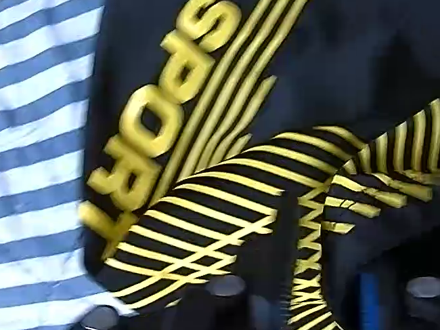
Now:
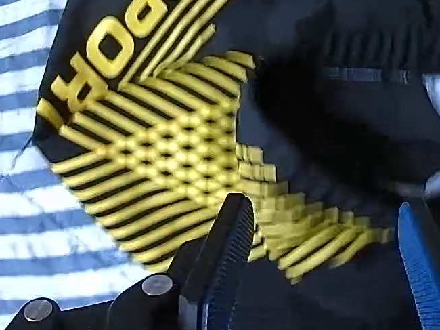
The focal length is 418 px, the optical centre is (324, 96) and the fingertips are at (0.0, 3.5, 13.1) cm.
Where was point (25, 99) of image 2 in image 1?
[62, 193]
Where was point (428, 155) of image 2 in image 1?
out of view
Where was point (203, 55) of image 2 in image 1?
[265, 117]
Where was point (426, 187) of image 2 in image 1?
out of view
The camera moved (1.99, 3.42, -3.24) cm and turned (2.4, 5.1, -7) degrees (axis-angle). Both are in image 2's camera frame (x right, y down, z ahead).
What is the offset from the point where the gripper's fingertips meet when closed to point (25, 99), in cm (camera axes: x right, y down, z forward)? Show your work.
Same point in image 1: (62, 193)
Lens distortion: too large to triangulate
Depth by eye: about 18.2 cm
Right of the camera: about -16.0 cm
Down from the camera: about 0.2 cm
From the fingertips = (right, down, depth) - fingertips = (-16.0, 0.2, 18.2) - (0.0, 3.5, 13.1) = (-16.0, -3.3, 5.1) cm
If I closed now, would that point be between the fingertips? no
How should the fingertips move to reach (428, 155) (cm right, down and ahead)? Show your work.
Same point in image 1: out of view, so can't triangulate
Depth by eye: about 21.1 cm
Right of the camera: about 5.4 cm
Down from the camera: about 3.1 cm
From the fingertips = (right, down, depth) - fingertips = (5.4, 3.1, 21.1) - (0.0, 3.5, 13.1) = (5.4, -0.4, 8.0) cm
If I closed now, would that point be between the fingertips? no
